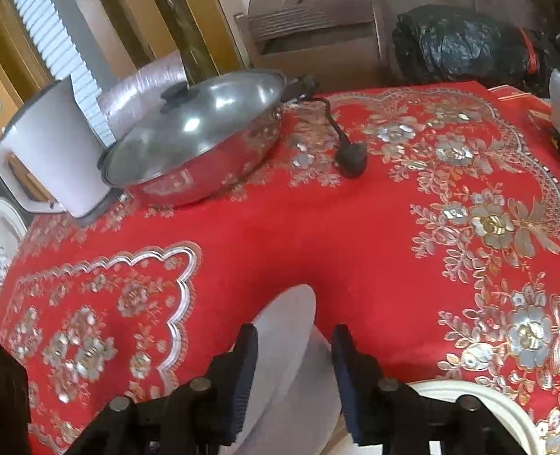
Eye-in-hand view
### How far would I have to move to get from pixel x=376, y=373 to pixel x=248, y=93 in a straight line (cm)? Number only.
36.5

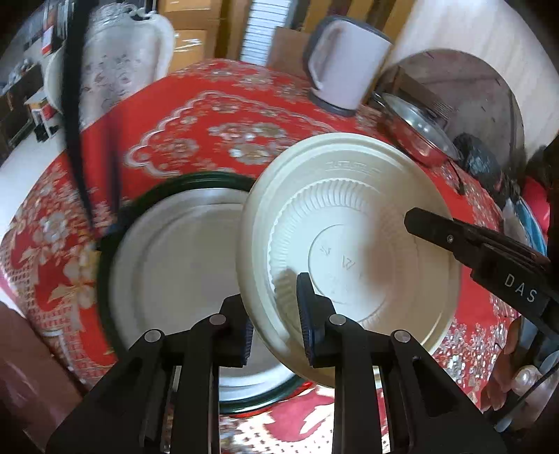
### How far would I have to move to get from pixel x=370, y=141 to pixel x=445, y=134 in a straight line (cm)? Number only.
59.1

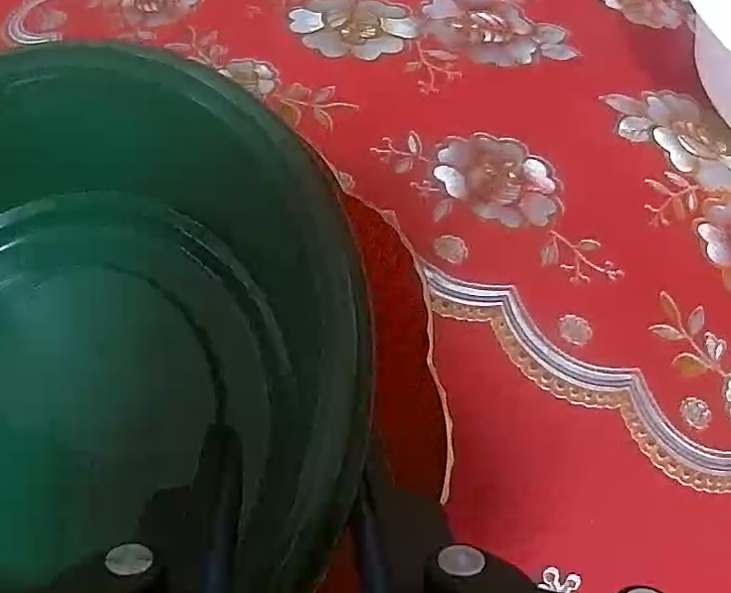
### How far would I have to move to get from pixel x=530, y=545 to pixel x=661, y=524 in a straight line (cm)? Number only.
4.3

